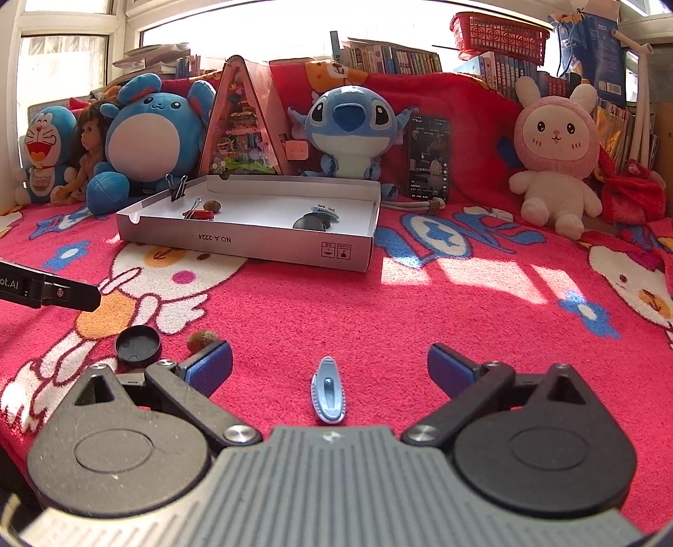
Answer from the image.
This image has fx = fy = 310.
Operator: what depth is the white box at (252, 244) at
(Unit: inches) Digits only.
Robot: 11.2
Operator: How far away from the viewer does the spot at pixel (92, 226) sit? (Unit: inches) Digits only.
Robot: 14.3
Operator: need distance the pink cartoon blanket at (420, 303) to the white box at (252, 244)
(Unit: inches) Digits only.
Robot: 6.3
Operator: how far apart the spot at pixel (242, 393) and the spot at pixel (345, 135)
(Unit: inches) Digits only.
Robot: 15.3
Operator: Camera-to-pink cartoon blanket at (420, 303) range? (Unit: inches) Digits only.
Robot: 9.4
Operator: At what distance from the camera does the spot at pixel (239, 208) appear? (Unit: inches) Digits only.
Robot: 16.8
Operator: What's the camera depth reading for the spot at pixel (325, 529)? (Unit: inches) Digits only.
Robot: 1.3
